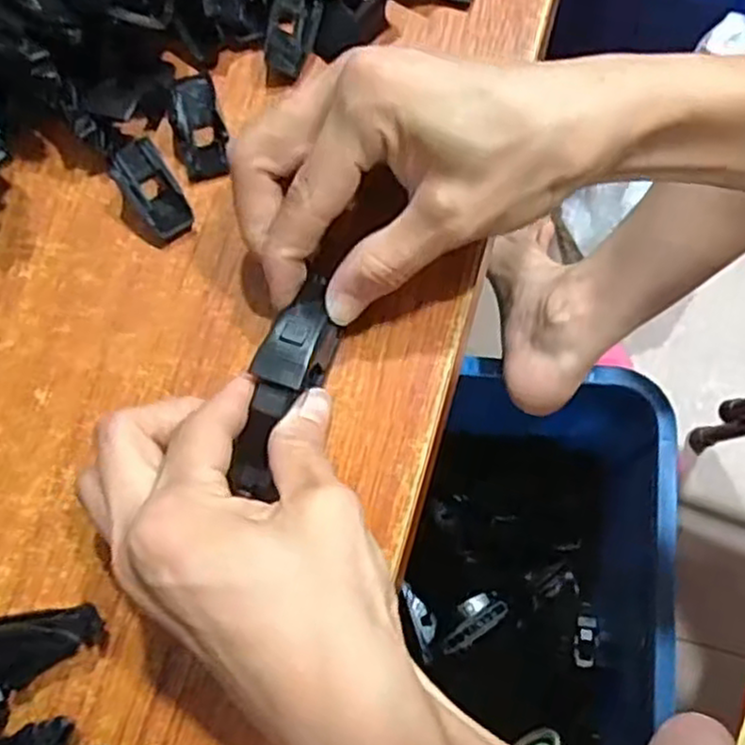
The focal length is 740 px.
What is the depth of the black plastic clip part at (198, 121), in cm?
28.0
